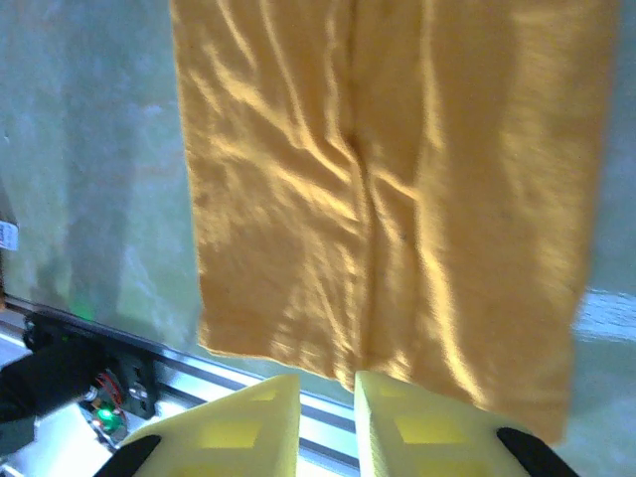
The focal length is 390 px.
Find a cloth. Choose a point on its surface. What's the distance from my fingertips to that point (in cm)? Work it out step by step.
Where the fingertips would meet: at (328, 390), depth ≈ 9.3 cm
Cloth: at (394, 161), depth ≈ 19.2 cm
Forward = object depth - fingertip depth = 19.2 - 9.3 = 9.9 cm
Right of the fingertips ≈ 3.4 cm
Down from the fingertips ≈ -7.5 cm
Straight-line distance = √(forward² + right² + down²) = √(9.9² + 3.4² + (-7.5)²) = 12.9 cm
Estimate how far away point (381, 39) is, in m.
0.18
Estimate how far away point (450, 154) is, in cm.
17.9
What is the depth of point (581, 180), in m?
0.16
